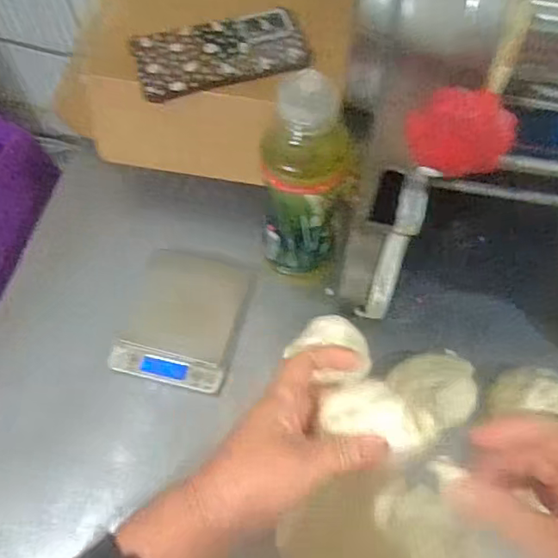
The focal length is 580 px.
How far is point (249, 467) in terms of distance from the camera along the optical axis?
32.4cm

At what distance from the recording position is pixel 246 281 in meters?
0.571

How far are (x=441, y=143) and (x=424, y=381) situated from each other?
0.280 meters

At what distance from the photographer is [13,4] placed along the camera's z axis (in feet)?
3.339

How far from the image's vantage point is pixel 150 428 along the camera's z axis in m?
0.520

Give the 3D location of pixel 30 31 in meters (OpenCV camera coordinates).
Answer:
(-0.450, -0.448, 1.049)

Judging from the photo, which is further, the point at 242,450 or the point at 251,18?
the point at 251,18

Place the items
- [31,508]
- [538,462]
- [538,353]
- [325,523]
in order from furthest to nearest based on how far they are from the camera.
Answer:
1. [538,353]
2. [31,508]
3. [325,523]
4. [538,462]

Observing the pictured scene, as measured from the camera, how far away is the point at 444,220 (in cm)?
64.3

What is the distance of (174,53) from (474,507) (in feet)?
1.592

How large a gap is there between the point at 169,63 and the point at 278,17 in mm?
125

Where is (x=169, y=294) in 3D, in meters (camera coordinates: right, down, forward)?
(-0.111, 0.015, 0.584)

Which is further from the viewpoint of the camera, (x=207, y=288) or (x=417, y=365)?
(x=207, y=288)

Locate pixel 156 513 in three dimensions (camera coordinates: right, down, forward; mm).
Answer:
(-69, 132, 321)

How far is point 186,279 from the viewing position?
59.0cm

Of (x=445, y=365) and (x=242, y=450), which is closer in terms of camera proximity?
(x=242, y=450)

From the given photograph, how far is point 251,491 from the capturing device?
319 millimetres

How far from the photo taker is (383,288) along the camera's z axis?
50.1 cm

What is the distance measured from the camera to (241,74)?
1.853 ft

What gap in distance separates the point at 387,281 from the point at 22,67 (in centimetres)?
96.0

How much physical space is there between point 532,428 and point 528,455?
14 millimetres

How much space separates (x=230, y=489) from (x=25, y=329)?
0.329 m

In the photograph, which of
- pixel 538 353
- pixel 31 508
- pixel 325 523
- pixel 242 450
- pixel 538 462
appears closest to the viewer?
pixel 538 462
